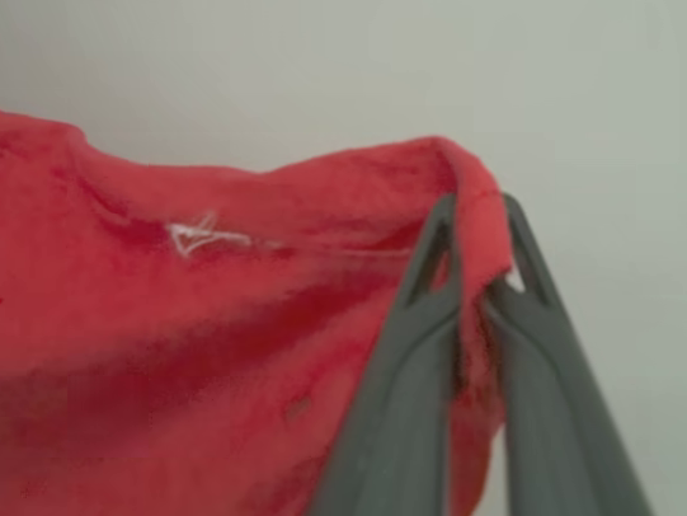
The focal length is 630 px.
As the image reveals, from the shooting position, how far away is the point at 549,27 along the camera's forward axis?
12.81 inches

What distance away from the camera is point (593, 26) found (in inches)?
12.49

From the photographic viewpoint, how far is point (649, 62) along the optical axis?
31.1 cm

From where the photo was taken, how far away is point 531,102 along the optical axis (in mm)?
338

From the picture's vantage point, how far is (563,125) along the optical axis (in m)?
0.333

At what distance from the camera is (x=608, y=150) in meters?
0.327
